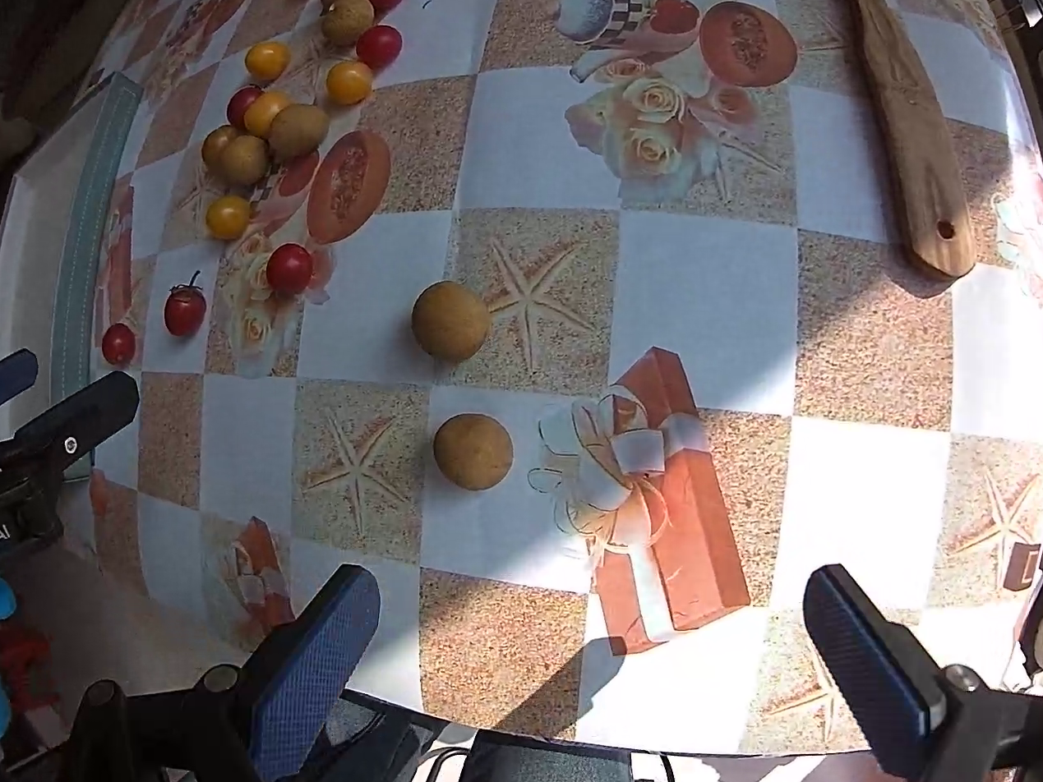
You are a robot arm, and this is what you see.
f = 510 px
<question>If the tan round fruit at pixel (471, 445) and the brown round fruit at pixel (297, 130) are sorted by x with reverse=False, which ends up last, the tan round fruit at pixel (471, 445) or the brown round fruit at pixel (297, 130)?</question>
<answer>the tan round fruit</answer>
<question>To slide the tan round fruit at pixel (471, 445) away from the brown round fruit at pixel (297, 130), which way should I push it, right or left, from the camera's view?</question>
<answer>right</answer>
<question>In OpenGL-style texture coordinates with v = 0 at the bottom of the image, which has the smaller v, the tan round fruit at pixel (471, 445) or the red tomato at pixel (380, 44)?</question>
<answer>the tan round fruit</answer>
